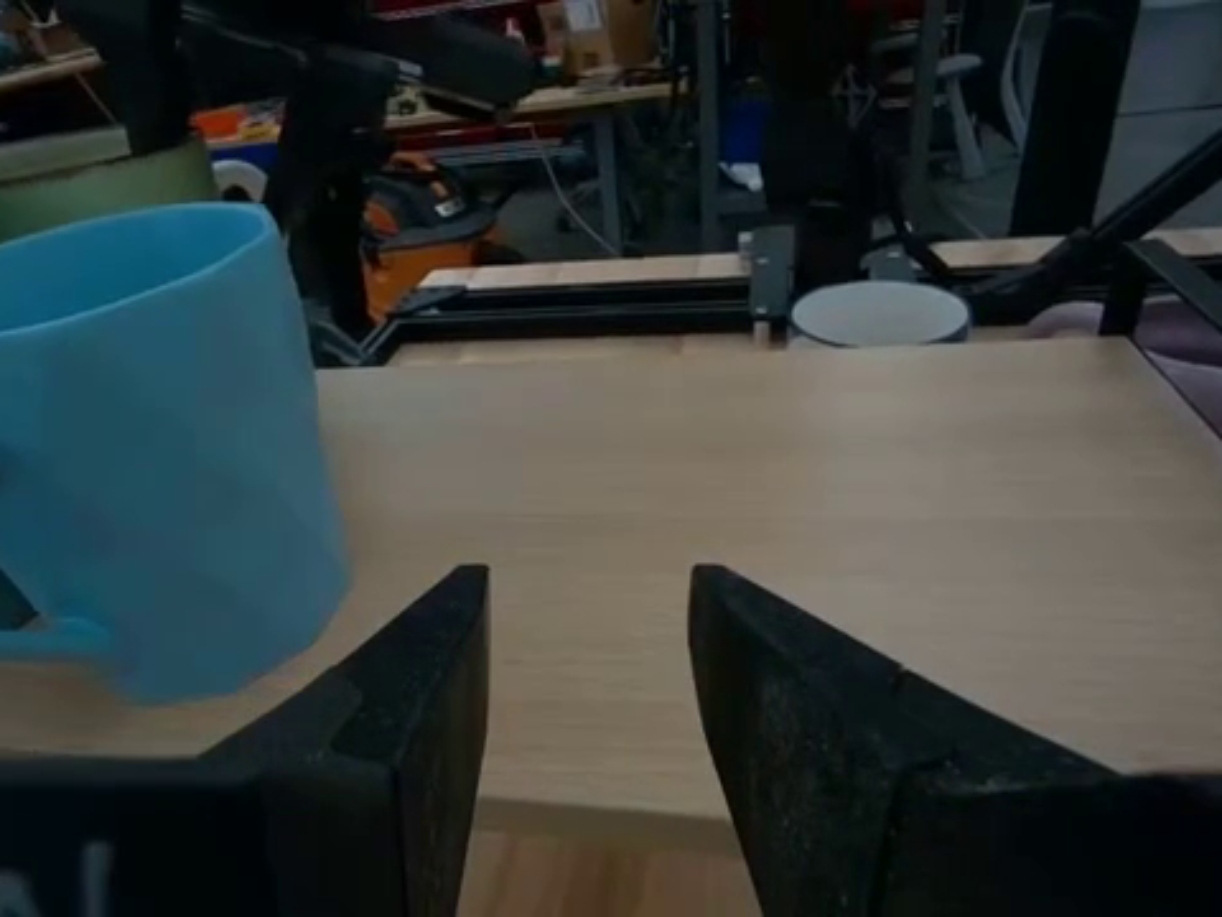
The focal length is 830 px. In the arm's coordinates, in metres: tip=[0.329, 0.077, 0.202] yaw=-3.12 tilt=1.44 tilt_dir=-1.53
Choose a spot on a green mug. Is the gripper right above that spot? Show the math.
Green mug: at (90, 166)
Spot straight below the gripper: (639, 891)
Offset right in the image: about -0.137 m
Offset up in the image: about 0.171 m
Image right, in the arm's axes = (cos(yaw), sin(yaw)) = (cos(-3.12), sin(-3.12)) = (-1.000, -0.022)
Image up, in the arm's axes = (-sin(yaw), cos(yaw)) = (0.022, -1.000)
Move = offset right * image right + offset up * image up = -0.137 * (-1.000, -0.022) + 0.171 * (0.022, -1.000) = (0.141, -0.168) m
Goal = tip + move = (0.329, 0.077) + (0.141, -0.168) = (0.470, -0.091) m
Distance to move = sqrt(0.141^2 + (-0.168)^2) = 0.219 m
Lined up (within 0.02 m)? 0.219 >= 0.02, so no
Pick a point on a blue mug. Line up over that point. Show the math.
Blue mug: at (90, 459)
Spot straight below the gripper: (639, 891)
Offset right in the image: about -0.092 m
Offset up in the image: about 0.049 m
Image right, in the arm's axes = (cos(yaw), sin(yaw)) = (cos(-3.12), sin(-3.12)) = (-1.000, -0.022)
Image up, in the arm's axes = (-sin(yaw), cos(yaw)) = (0.022, -1.000)
Move = offset right * image right + offset up * image up = -0.092 * (-1.000, -0.022) + 0.049 * (0.022, -1.000) = (0.093, -0.047) m
Goal = tip + move = (0.329, 0.077) + (0.093, -0.047) = (0.422, 0.030) m
Distance to move = sqrt(0.093^2 + (-0.047)^2) = 0.104 m
Lined up before moving (within 0.02 m)? 0.104 >= 0.02, so no
